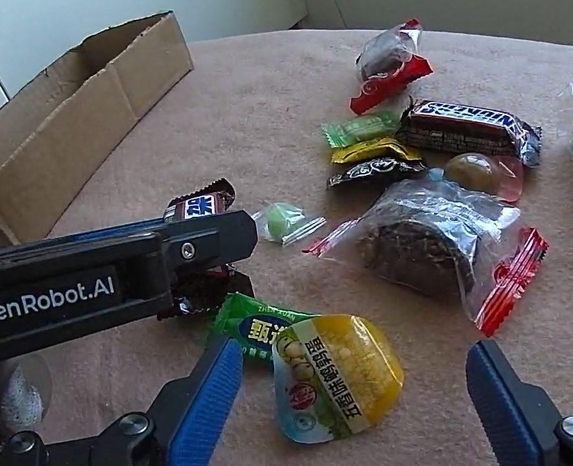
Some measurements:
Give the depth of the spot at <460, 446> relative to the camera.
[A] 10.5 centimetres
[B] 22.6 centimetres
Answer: [A]
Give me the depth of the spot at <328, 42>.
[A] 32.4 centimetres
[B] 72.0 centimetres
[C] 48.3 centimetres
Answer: [A]
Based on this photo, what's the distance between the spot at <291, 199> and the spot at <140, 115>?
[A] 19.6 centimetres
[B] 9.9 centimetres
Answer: [A]
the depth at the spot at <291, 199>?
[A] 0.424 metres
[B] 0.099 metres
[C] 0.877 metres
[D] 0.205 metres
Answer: [D]
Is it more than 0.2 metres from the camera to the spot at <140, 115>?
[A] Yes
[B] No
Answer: [A]
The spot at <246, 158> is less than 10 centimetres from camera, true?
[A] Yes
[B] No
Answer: [B]
